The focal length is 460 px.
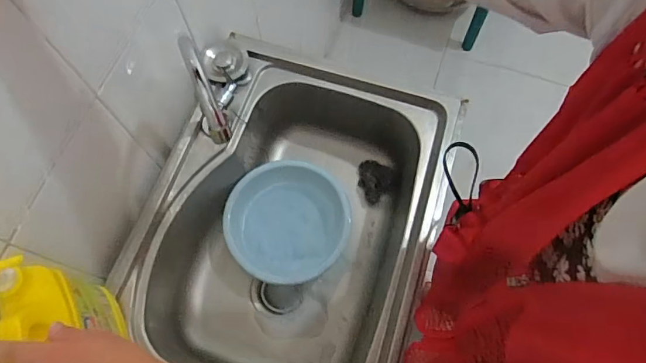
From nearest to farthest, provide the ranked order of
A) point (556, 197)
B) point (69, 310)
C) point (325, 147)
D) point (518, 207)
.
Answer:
point (556, 197) → point (518, 207) → point (69, 310) → point (325, 147)

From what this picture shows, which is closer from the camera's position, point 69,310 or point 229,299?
point 69,310

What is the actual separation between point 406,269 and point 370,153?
279 mm

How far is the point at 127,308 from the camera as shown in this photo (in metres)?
0.665

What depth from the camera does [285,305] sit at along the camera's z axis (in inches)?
33.48

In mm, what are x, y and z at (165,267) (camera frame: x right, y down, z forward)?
(-284, 155, 833)

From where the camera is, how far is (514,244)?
0.355 m

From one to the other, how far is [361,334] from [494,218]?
19.40 inches

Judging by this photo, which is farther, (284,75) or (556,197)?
(284,75)

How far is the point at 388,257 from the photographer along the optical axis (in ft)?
2.875

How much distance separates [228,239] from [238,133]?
0.621 ft

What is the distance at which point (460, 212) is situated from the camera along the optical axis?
22.71 inches

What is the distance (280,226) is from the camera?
866mm

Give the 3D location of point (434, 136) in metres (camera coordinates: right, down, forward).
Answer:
(0.188, -0.076, 0.783)

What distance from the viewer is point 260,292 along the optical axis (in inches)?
33.69

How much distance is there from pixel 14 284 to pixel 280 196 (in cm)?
48.6

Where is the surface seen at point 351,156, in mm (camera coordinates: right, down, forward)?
(57, -50, 931)

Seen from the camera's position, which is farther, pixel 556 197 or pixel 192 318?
pixel 192 318

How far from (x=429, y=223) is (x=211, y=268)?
40.5 cm

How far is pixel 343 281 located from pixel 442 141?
0.312m

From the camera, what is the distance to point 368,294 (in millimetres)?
853

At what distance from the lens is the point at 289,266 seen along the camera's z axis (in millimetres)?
835

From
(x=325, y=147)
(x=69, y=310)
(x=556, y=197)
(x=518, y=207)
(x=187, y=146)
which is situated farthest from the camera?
(x=325, y=147)
